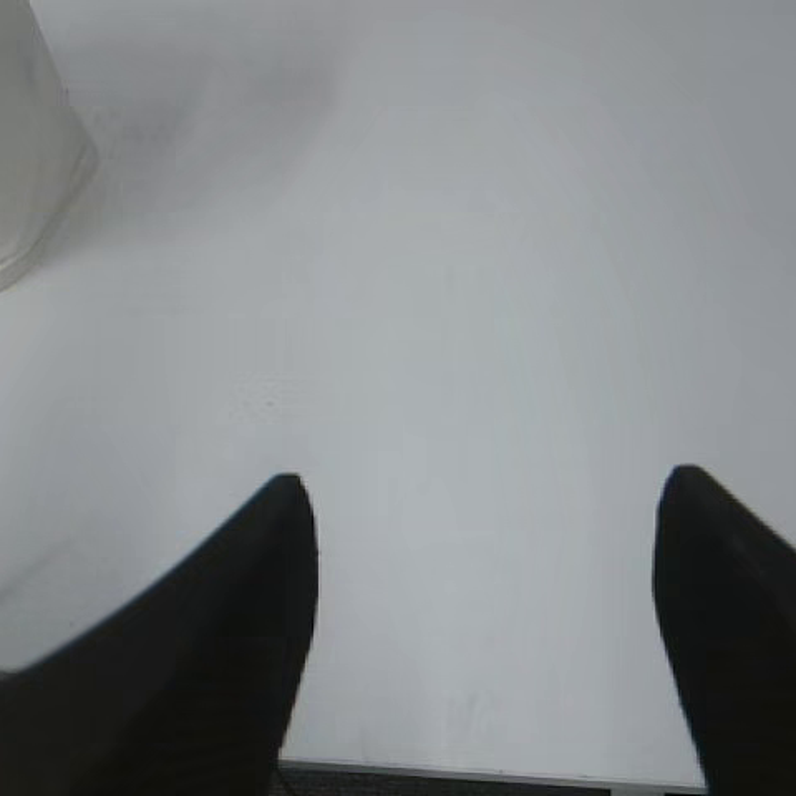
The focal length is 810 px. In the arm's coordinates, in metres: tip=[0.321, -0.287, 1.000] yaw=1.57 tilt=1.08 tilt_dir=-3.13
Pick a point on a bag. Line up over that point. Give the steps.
Bag: pixel (27, 148)
Spot straight below the gripper: below the image
Error right in the image ~ -0.222 m
Error up in the image ~ 0.279 m
Image right, in the arm's axes = (cos(yaw), sin(yaw)) = (cos(1.57), sin(1.57)) = (0.001, 1.000)
Image up, in the arm's axes = (-sin(yaw), cos(yaw)) = (-1.000, 0.001)
Move = error right * image right + error up * image up = -0.222 * (0.001, 1.000) + 0.279 * (-1.000, 0.001) = (-0.279, -0.222) m
New position = tip + move = (0.321, -0.287) + (-0.279, -0.222) = (0.042, -0.509) m
Length of the move = sqrt((-0.279)**2 + (-0.222)**2) = 0.357 m
Already lined up (within 0.02 m)? 0.357 >= 0.02, so no
